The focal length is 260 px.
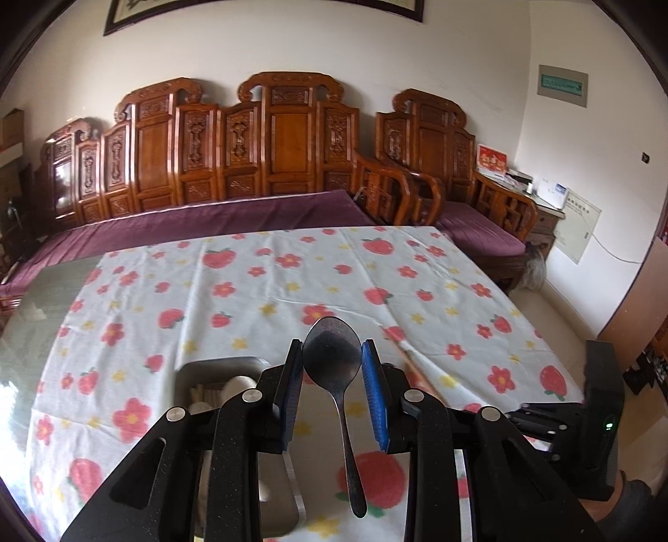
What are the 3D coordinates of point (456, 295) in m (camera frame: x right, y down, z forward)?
(0.261, 0.025, 0.502)

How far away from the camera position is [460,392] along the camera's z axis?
0.320m

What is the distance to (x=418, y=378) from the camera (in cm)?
34.1

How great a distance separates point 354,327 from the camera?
1.353 feet

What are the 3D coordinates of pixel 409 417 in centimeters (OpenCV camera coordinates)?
(2.4, 4.3, 7.2)

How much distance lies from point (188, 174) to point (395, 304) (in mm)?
1142

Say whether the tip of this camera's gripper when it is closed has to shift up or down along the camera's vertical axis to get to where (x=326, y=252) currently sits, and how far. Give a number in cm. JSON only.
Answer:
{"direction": "up", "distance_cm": 10.6}

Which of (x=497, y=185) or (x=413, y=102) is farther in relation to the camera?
(x=497, y=185)

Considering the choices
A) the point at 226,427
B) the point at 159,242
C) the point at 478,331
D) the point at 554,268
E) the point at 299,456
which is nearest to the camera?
the point at 226,427

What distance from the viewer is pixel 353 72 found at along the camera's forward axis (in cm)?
99.8

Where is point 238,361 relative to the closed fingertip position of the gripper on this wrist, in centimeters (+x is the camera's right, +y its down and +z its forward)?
(-11.3, 5.8, 15.3)

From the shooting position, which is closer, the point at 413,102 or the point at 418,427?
the point at 418,427

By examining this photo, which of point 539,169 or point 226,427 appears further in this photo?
point 539,169

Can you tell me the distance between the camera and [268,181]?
115.2 centimetres

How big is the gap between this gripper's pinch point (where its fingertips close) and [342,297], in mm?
335

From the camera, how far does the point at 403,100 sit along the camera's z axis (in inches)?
43.44

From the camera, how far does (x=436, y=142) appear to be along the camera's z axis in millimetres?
1246

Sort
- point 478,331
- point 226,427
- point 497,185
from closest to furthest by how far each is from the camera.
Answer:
point 226,427
point 478,331
point 497,185

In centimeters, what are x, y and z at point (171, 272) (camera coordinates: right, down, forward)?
(-35.2, -2.3, 47.7)

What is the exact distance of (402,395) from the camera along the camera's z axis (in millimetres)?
79

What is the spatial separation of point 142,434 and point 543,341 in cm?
72.1

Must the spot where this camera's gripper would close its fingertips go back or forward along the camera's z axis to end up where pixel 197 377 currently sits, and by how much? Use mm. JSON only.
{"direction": "forward", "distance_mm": 144}

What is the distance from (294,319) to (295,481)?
255 millimetres

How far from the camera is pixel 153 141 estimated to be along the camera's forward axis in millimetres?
890

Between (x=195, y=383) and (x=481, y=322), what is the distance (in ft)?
1.627

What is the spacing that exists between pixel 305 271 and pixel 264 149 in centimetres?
87.3

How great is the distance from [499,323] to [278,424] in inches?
20.27
